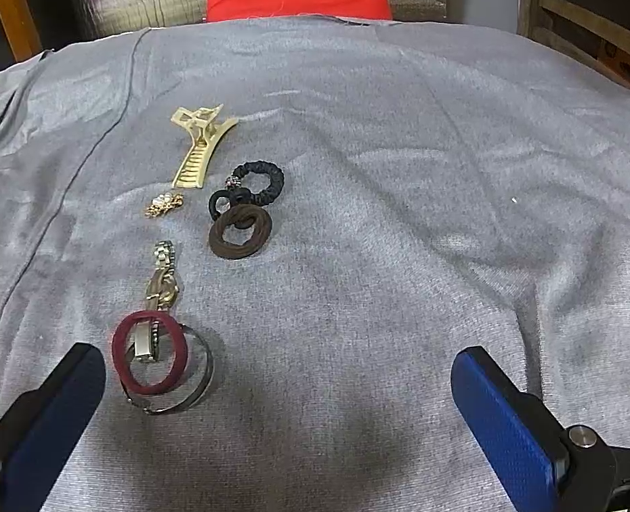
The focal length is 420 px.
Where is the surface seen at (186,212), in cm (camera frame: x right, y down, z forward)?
(-10.8, -3.6, 33.9)

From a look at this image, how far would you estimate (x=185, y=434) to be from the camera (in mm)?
205

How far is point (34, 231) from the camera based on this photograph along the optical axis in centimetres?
35.1

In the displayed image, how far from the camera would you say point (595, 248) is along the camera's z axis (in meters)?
0.250

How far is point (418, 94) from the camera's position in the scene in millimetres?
446

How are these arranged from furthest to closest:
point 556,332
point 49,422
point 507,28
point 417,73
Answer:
point 507,28, point 417,73, point 556,332, point 49,422

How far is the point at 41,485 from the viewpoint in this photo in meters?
0.064

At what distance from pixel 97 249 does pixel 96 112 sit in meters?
0.368

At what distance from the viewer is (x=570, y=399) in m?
0.184

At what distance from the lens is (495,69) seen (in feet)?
1.560

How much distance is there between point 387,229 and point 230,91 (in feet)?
1.193

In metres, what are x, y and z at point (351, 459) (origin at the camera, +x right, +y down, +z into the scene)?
(0.020, 0.101, 0.189)

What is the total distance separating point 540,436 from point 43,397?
0.349 feet

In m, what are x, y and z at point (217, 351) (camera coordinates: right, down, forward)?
(-0.058, 0.058, 0.240)

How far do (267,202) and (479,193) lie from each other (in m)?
0.173

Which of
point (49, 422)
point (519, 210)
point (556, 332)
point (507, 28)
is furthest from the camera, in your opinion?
point (507, 28)

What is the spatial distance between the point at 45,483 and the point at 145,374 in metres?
0.175

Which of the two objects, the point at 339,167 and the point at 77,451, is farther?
the point at 339,167

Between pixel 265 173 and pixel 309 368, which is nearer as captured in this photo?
pixel 309 368

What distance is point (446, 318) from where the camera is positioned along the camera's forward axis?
230 millimetres

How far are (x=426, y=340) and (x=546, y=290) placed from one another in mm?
84

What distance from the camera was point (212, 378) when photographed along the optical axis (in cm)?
22.8

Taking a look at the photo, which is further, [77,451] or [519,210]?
[519,210]
